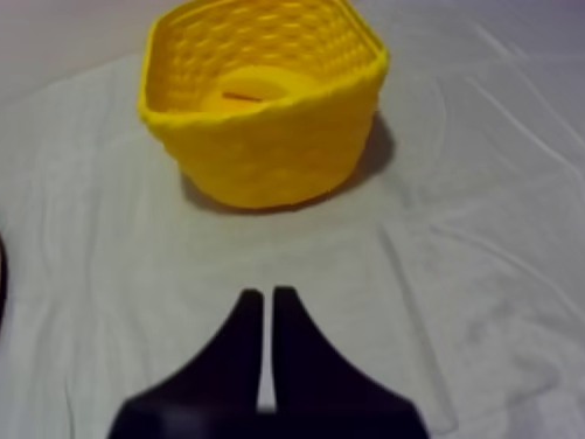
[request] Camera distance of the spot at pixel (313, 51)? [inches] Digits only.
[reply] 17.7
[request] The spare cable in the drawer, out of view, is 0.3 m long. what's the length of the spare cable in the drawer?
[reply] The spare cable is 0.3 m long.
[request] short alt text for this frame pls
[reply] Yellow woven basket on white cloth, dark gripper below
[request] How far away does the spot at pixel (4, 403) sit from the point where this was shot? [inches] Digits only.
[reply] 10.5
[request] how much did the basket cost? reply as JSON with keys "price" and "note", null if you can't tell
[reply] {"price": null, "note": "can't tell the basket's price from the photo"}
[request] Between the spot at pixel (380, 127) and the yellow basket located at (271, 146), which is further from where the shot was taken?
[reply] spot at pixel (380, 127)
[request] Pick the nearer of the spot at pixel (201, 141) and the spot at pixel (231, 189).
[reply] spot at pixel (201, 141)
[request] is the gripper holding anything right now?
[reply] No, there's nothing between the gripper's fingers.
